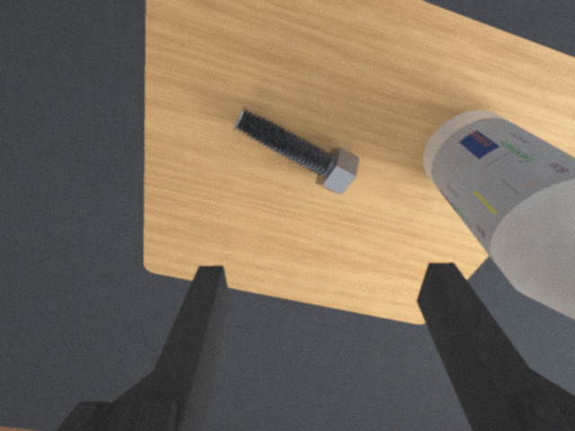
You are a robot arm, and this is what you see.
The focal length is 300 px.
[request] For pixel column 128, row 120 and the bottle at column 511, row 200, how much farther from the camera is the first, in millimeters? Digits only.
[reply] 63
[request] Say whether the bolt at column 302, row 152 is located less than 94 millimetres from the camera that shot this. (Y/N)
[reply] N
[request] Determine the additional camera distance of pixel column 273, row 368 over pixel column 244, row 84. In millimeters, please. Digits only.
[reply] 181
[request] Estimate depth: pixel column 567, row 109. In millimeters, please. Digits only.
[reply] 178
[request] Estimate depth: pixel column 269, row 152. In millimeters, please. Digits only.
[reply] 196
